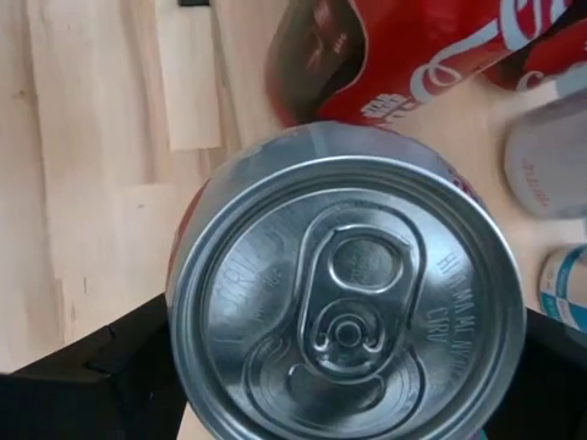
Query: In this picture, how far from the camera is pixel (351, 276), in cm? Tell me briefly.
Result: Roughly 7.0 cm.
Query: Range to pixel (544, 337), in cm? Answer in a sentence.
Result: It's 7.0 cm away.
Query: I'd like to know the distance between pixel (445, 367) and pixel (21, 103). Use cm. Tell me briefly.
Result: 33.9 cm or so.
Query: Estimate depth: pixel (445, 367). Use cm. Tell me briefly.
Result: Somewhere near 7.2 cm.
